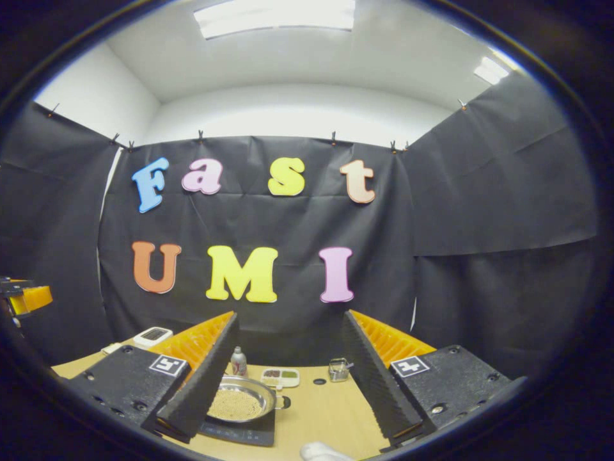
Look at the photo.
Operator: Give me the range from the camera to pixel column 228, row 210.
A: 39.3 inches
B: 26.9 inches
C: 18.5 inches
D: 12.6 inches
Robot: A
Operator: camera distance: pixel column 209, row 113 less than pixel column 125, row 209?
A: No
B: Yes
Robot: A
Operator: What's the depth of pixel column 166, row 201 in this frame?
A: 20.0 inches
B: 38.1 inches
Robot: B
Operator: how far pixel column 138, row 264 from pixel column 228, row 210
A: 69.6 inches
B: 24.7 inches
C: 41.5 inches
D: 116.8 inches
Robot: B
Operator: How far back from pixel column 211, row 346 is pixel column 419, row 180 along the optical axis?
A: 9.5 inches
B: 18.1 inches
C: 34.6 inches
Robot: C
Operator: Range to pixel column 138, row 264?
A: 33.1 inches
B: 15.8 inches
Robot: A
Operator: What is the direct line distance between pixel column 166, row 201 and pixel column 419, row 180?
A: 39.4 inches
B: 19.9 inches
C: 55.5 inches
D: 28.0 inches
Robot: C
